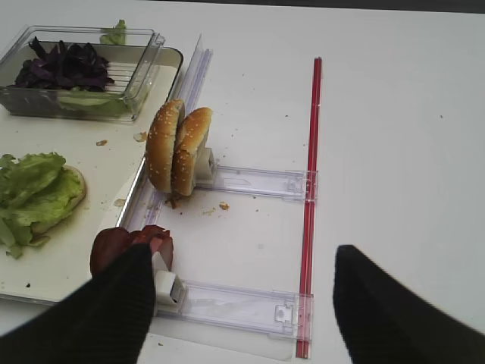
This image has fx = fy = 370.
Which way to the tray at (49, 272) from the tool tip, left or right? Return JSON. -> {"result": "left"}
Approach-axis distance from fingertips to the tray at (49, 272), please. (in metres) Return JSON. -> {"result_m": 0.197}
